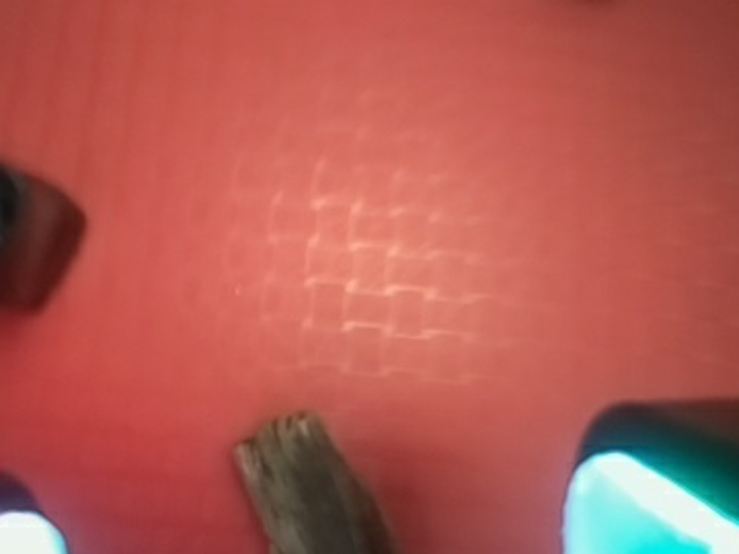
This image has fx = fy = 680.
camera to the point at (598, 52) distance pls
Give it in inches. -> Roughly 6.3 in from the viewpoint.
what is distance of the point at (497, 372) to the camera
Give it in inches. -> It's about 5.7 in away.
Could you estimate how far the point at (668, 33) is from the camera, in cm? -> Depth: 16.3 cm.
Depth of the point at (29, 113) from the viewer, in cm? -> The depth is 13.3 cm.
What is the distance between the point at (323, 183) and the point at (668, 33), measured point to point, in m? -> That's roughly 0.092 m.
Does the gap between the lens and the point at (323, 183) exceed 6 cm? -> Yes.
